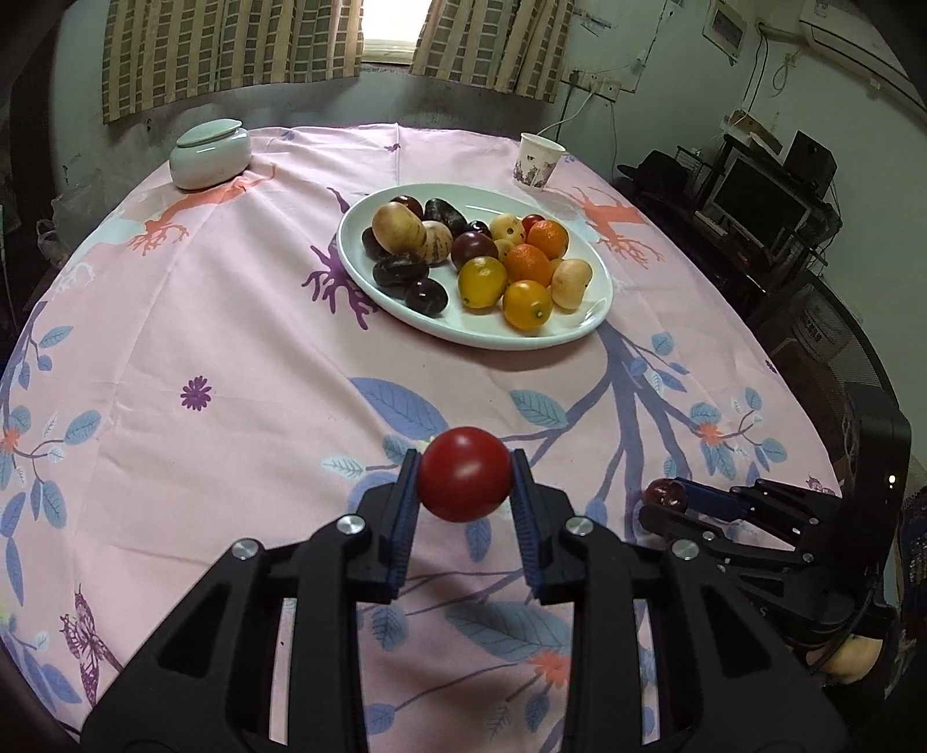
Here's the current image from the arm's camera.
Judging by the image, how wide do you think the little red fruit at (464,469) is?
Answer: About 1.1 inches.
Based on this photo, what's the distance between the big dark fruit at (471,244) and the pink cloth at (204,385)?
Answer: About 9.2 inches.
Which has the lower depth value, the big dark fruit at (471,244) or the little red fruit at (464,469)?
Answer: The little red fruit.
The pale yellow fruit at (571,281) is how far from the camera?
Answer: About 11.2 inches.
